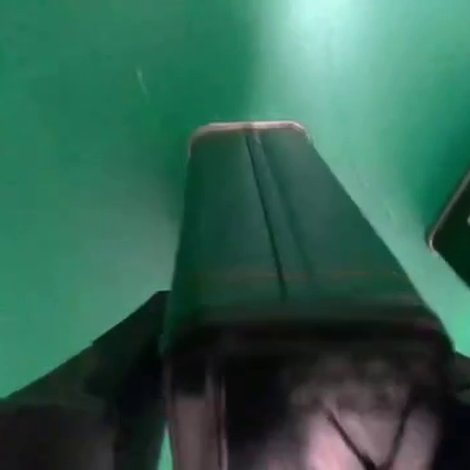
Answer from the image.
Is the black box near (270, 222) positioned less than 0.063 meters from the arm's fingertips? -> yes
